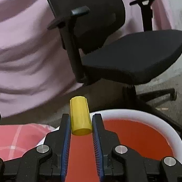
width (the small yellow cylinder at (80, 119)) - 1.4 centimetres
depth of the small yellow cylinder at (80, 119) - 11.4 centimetres
